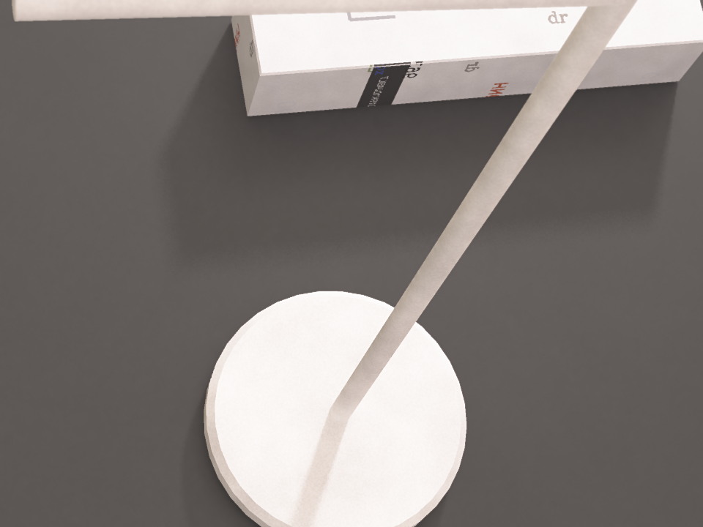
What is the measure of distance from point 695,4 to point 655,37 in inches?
1.02

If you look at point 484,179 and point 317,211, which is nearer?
point 484,179

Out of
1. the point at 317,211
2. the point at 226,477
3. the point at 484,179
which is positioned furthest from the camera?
the point at 317,211

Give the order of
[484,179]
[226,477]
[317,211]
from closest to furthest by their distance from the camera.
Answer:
[484,179] < [226,477] < [317,211]

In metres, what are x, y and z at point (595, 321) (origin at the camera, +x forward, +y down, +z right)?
(0.729, 0.024, 0.100)

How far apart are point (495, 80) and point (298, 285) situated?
0.399 ft

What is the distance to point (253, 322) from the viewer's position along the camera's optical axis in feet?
2.256

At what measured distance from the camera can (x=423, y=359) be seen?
694 mm

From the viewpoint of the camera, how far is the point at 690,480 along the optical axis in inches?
28.04

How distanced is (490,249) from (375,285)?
52mm

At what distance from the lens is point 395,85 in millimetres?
727

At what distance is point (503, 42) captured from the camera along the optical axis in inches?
28.39

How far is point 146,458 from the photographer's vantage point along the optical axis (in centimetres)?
67.4

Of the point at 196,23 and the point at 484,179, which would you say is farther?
the point at 196,23

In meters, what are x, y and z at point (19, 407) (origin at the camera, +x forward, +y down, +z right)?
(0.672, 0.054, -0.126)

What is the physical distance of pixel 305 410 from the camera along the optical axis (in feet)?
2.224

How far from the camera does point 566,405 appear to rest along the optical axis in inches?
28.09

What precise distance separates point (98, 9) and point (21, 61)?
0.393m

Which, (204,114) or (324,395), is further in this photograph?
(204,114)

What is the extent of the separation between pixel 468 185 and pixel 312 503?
15.6cm

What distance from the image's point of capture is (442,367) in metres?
0.694

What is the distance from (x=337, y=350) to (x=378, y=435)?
3.7cm

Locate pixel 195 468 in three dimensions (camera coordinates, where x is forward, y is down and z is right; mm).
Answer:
(677, 78, -60)
